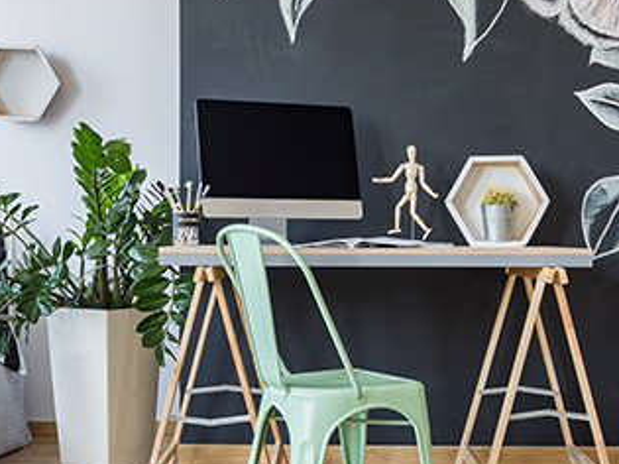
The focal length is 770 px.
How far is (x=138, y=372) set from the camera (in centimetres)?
250

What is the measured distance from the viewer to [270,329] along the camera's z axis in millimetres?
1762

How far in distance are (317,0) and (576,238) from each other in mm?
1160

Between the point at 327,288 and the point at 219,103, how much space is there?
0.71 metres

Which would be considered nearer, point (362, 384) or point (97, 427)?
point (362, 384)

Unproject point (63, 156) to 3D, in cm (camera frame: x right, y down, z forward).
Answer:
(-95, -29, 298)

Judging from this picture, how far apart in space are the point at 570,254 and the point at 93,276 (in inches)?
59.4

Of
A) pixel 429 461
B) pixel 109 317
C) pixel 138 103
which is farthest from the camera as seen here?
pixel 138 103

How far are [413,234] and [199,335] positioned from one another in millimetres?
783

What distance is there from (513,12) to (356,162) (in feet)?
2.37

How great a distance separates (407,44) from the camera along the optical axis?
2.53m

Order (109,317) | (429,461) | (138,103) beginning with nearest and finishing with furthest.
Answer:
(429,461), (109,317), (138,103)

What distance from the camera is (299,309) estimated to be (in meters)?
2.56

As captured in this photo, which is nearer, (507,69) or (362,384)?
(362,384)

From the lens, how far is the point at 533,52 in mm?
2501

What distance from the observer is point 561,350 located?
250 cm

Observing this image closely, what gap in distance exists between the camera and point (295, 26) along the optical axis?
100 inches

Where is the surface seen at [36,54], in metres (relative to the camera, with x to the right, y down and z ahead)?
(-1.05, -0.69, 2.97)

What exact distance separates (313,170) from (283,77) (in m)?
0.39

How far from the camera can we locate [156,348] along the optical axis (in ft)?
7.54

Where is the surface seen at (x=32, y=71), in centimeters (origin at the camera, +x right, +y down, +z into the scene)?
(-107, -62, 297)

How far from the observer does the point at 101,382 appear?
2444mm

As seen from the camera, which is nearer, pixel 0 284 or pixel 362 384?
pixel 362 384
